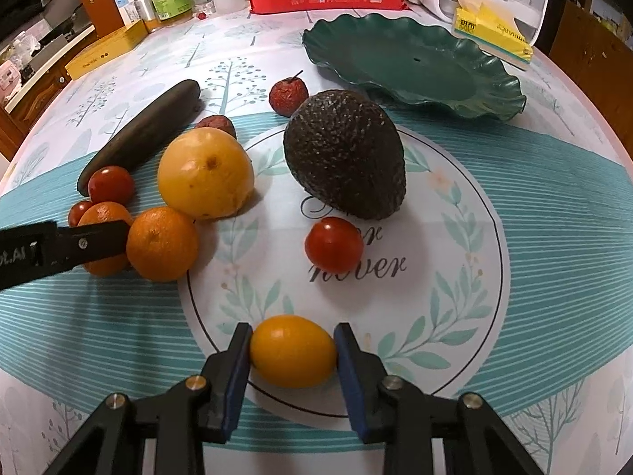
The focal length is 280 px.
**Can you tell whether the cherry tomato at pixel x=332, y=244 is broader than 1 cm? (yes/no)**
Yes

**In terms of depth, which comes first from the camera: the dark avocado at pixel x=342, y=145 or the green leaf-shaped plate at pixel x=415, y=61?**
The dark avocado

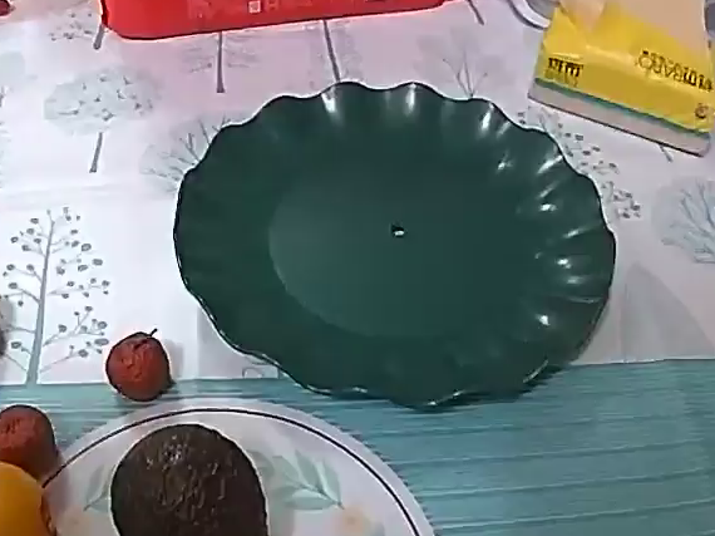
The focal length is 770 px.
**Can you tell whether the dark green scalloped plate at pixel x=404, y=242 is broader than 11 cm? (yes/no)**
Yes

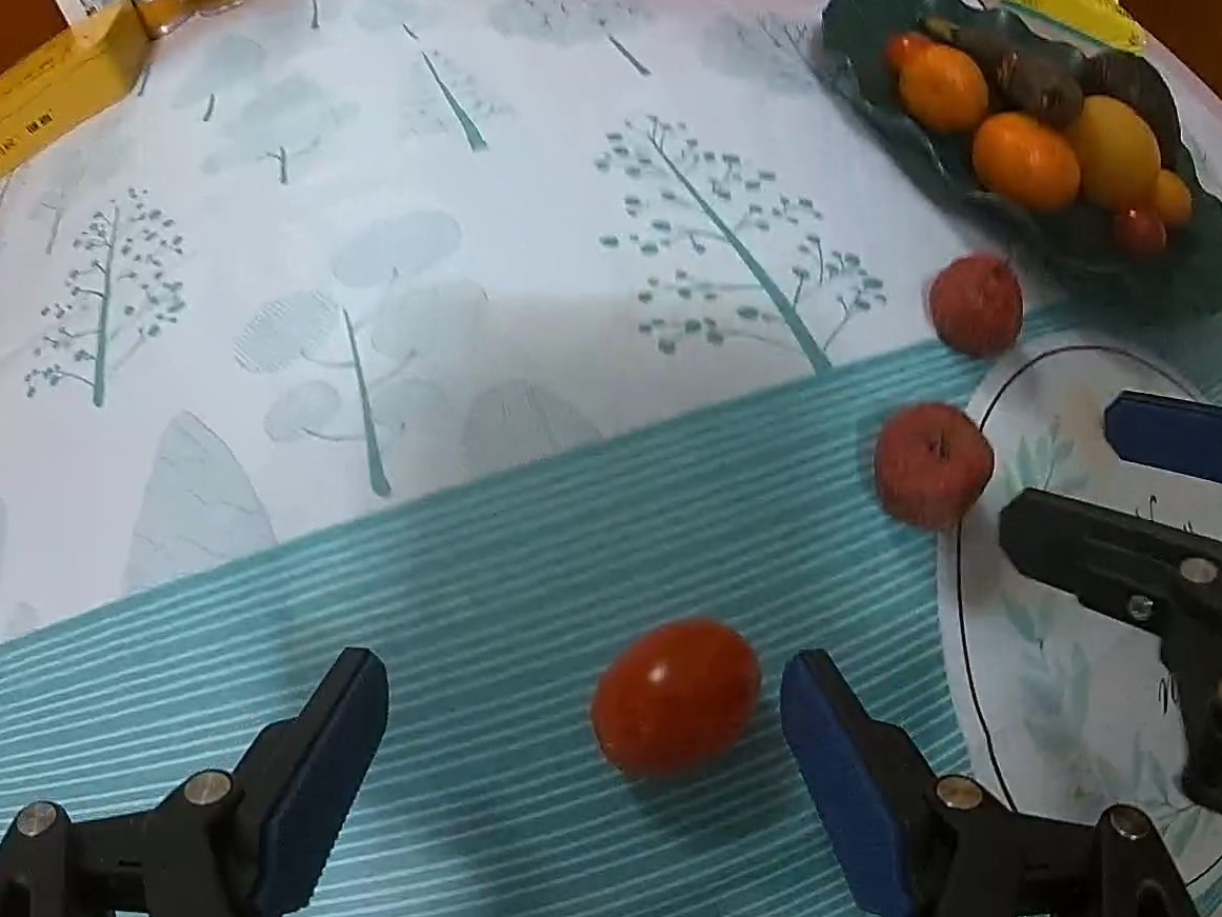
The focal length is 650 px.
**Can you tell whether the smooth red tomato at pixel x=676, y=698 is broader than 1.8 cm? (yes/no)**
Yes

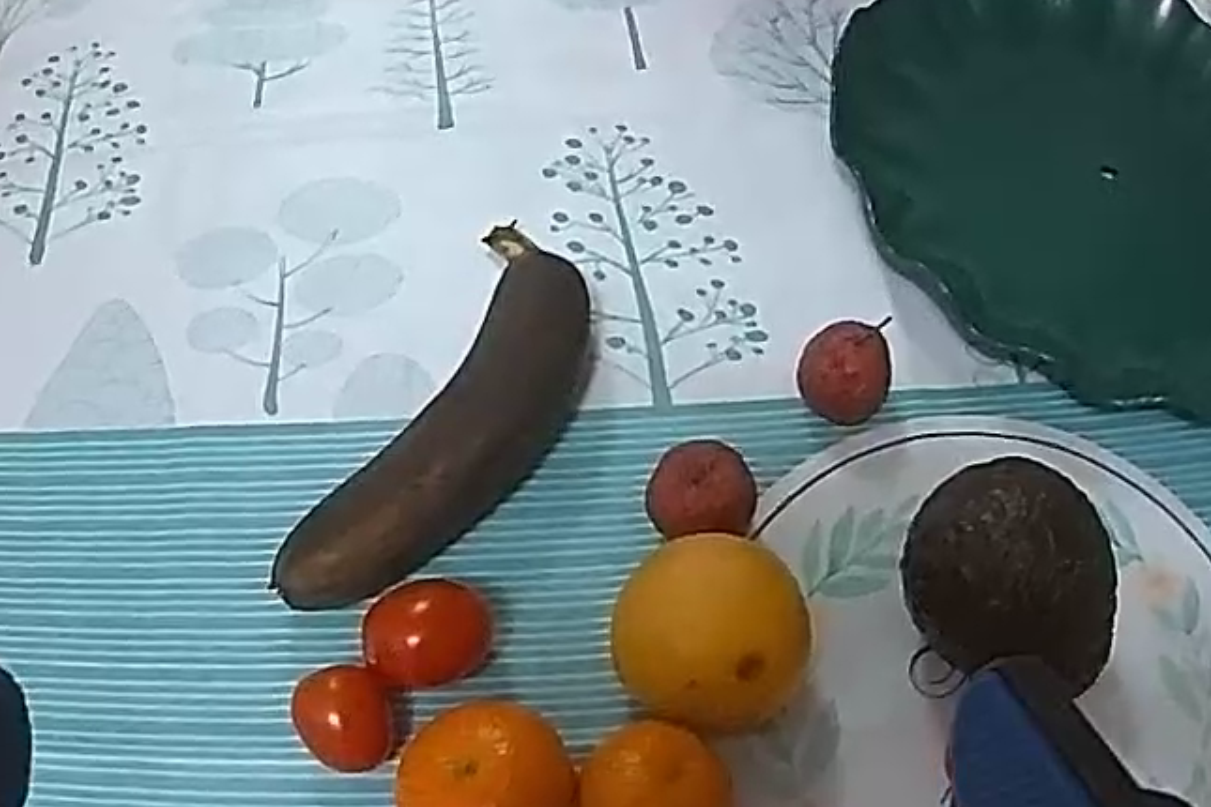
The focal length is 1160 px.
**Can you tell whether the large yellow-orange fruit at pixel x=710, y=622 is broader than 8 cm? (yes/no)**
No

